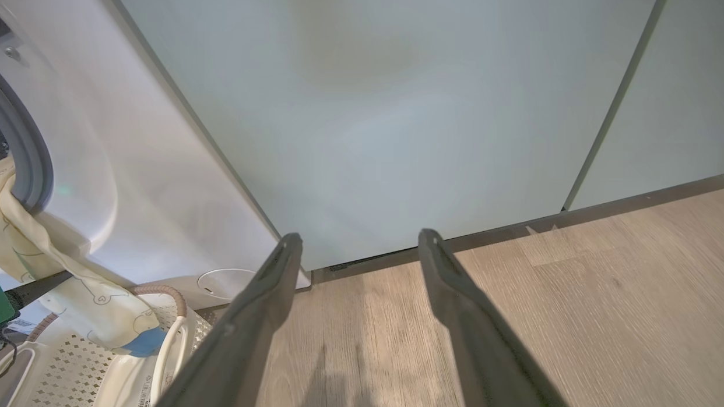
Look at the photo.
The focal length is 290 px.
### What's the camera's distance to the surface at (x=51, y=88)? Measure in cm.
22.1 centimetres or so.

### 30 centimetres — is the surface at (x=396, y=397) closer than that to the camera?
No

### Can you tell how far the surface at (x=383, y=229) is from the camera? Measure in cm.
I'd estimate 40.5 centimetres.

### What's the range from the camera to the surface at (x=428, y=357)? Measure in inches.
It's about 16.7 inches away.

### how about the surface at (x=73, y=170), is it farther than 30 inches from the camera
No

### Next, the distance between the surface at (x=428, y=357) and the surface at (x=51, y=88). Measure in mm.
About 530 millimetres apart.

